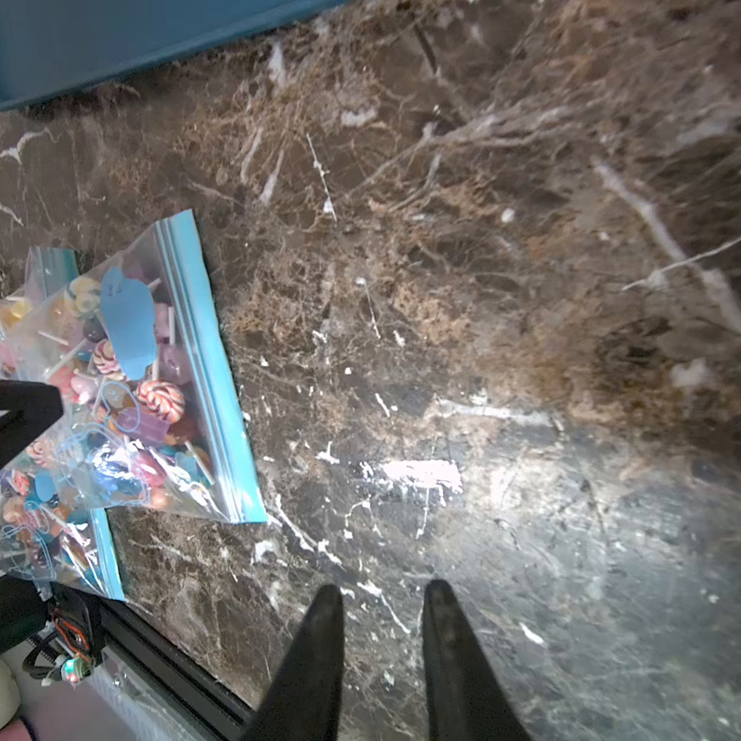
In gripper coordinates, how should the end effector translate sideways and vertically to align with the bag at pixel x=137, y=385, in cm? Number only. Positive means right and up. -14.2, -2.7
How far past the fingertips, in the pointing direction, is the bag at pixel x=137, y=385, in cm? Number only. 14.6
